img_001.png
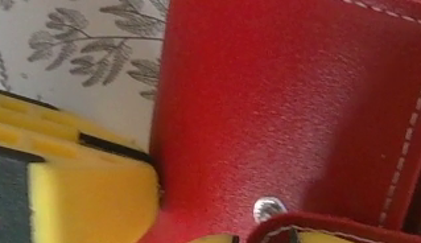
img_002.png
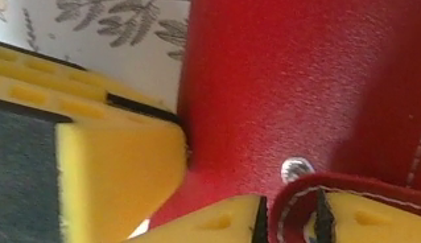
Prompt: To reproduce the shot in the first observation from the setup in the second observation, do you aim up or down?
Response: up

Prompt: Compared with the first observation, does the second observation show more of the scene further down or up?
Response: down

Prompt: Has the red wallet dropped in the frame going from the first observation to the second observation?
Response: no

